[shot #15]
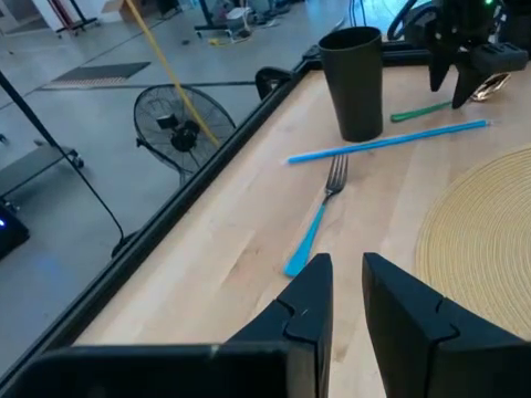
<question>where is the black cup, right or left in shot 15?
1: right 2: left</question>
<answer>1</answer>
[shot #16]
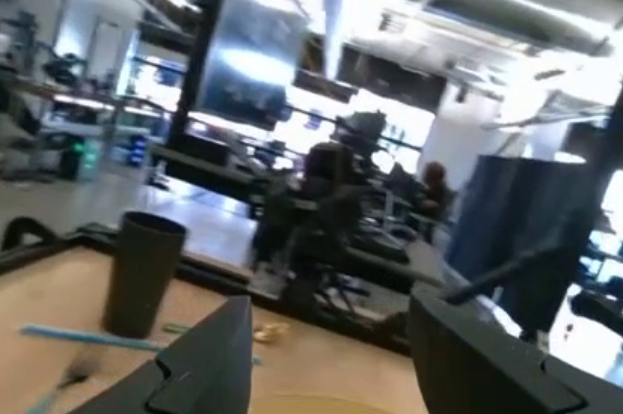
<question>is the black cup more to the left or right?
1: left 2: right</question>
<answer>1</answer>
